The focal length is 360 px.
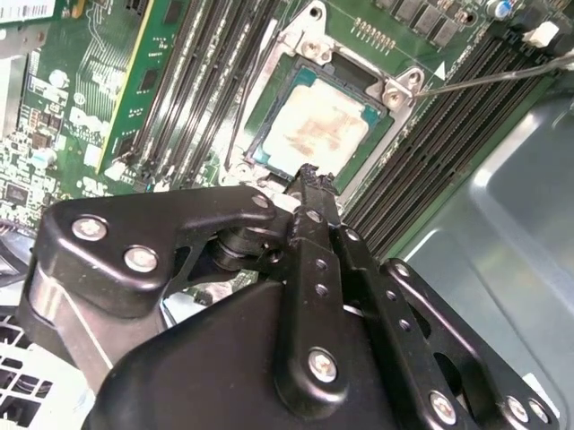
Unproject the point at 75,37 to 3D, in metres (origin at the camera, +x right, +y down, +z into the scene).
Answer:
(-0.094, -0.079, 0.158)

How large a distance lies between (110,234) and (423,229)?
18.8cm

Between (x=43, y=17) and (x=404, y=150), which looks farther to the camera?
(x=404, y=150)

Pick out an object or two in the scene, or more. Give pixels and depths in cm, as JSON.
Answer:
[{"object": "cpu", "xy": [319, 131], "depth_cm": 17.6}]

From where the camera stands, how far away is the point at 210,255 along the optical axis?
10.8cm

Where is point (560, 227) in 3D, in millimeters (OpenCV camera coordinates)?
(115, 6, 147)

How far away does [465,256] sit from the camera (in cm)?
18.3

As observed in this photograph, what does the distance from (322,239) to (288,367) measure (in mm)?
55

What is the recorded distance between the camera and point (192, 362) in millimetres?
58

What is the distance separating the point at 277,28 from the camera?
157mm

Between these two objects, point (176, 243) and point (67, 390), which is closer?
point (176, 243)

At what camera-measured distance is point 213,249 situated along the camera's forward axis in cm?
10.8

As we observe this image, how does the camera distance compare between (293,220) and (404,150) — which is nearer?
(293,220)

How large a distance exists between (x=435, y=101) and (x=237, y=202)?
125mm

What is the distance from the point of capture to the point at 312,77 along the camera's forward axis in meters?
0.165

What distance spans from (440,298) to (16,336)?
0.855ft

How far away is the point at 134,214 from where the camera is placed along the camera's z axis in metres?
0.079

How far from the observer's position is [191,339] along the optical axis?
62mm
